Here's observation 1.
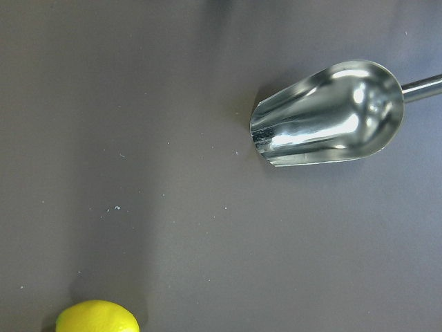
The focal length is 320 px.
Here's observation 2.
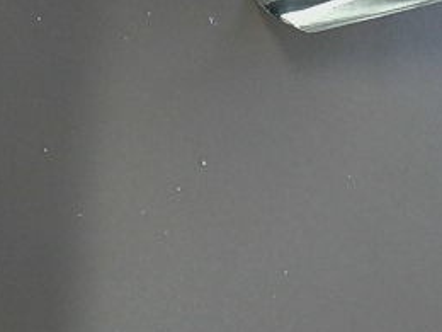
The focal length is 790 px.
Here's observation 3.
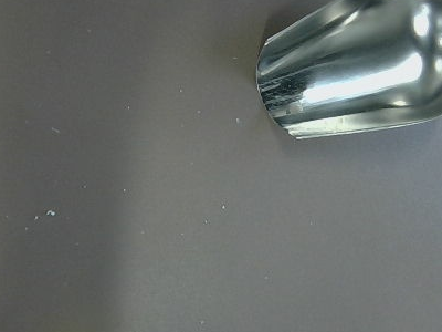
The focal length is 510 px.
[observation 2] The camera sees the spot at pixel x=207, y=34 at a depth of 0.341 m.
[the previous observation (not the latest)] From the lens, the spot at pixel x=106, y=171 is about 0.348 m away.
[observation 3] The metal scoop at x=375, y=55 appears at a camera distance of 0.326 m.
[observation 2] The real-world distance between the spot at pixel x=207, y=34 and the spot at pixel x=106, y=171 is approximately 0.075 m.
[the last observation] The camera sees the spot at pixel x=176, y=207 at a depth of 0.365 m.
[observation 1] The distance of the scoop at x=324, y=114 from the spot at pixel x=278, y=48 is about 0.087 m.
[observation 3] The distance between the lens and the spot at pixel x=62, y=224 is 0.365 m.
